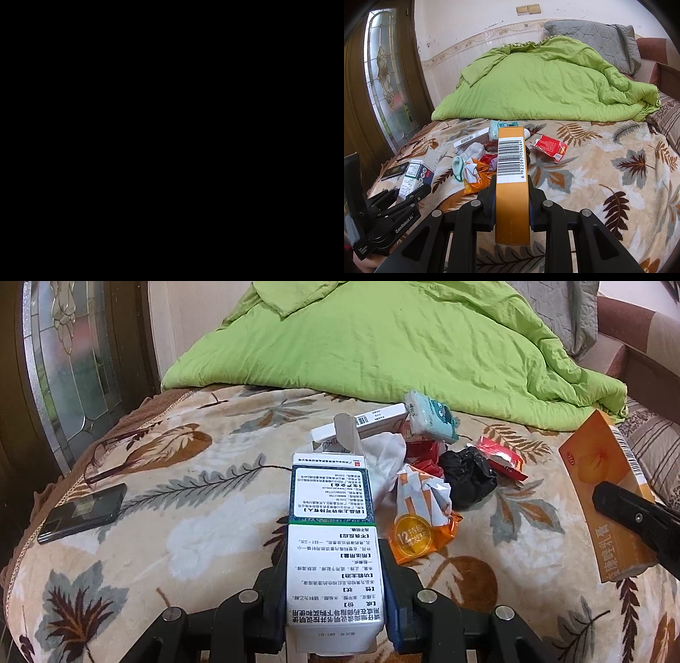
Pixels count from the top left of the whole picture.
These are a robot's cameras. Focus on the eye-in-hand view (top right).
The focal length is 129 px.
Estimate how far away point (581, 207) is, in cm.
17.5
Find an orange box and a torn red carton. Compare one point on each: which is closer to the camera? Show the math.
Orange box: at (512, 199), depth ≈ 8.5 cm
Torn red carton: at (551, 149), depth ≈ 31.5 cm
Comparison: 8.5 < 31.5
Closer to the camera: orange box
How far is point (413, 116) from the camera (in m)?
0.868
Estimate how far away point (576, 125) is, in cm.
41.6
